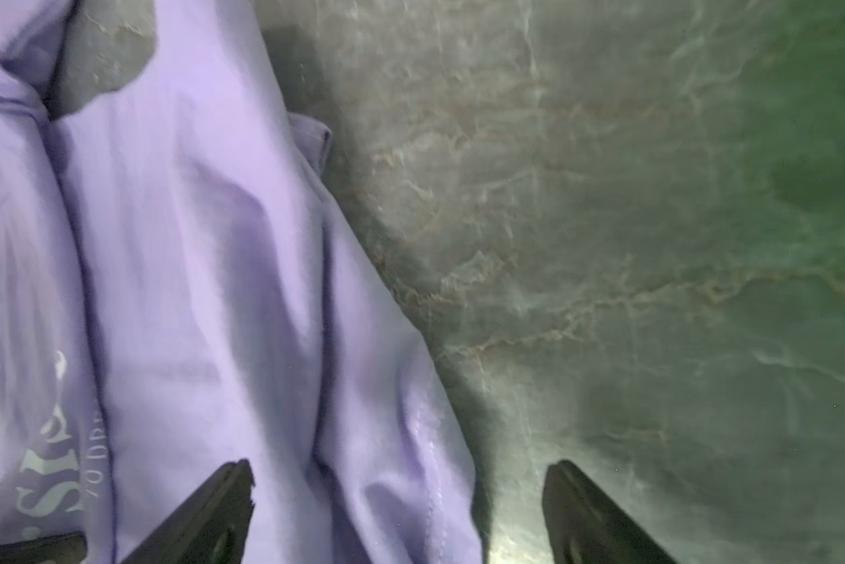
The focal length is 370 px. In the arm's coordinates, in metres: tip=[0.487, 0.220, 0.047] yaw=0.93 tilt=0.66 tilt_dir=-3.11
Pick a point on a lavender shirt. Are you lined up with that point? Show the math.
Lavender shirt: at (167, 237)
Going straight down, the gripper lands at: (435, 442)
Gap right in the picture ~ -0.139 m
Gap up in the picture ~ 0.068 m
Picture right, in the arm's axes = (cos(yaw), sin(yaw)) = (cos(0.93), sin(0.93)) = (0.598, 0.802)
Picture up, in the arm's axes = (-sin(yaw), cos(yaw)) = (-0.802, 0.598)
Move = gap right * picture right + gap up * picture up = -0.139 * (0.598, 0.802) + 0.068 * (-0.802, 0.598) = (-0.138, -0.071) m
Goal = tip + move = (0.487, 0.220) + (-0.138, -0.071) = (0.349, 0.149) m
Length of the move = sqrt((-0.138)**2 + (-0.071)**2) = 0.155 m
Lined up (within 0.02 m)? 0.155 >= 0.02, so no
